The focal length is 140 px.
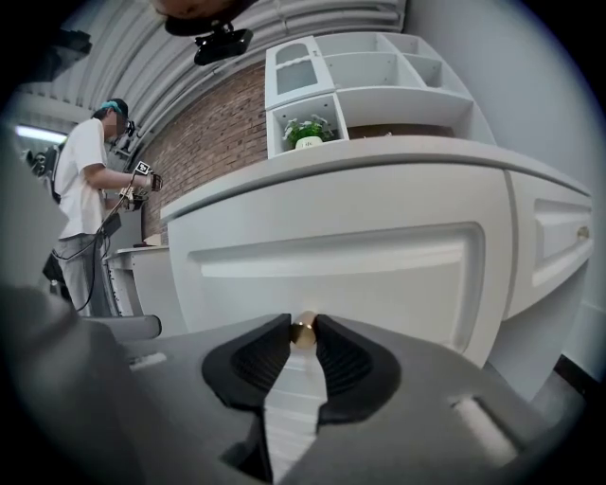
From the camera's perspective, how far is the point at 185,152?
3.325 ft

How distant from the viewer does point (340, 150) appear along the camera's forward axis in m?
0.095

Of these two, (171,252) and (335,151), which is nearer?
(335,151)

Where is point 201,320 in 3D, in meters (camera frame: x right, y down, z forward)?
(-0.127, 0.095, 0.142)

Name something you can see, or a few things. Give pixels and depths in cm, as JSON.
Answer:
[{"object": "small brass knob", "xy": [303, 331], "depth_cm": 9.8}]

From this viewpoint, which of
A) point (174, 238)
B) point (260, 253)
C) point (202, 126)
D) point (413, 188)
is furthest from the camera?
point (202, 126)

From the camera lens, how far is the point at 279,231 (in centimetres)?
11.0

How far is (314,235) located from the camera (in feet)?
0.343

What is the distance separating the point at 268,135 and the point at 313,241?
1.908ft

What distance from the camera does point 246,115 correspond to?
2.740 ft

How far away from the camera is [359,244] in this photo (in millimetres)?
102

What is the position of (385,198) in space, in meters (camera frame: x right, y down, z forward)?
(0.058, -0.032, 0.092)

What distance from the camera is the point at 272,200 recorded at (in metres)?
0.109

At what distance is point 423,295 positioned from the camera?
93mm

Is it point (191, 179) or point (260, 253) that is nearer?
point (260, 253)

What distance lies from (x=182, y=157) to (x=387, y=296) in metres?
1.800

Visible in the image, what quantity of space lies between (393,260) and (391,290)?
0.023 m

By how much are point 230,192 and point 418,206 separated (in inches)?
6.08
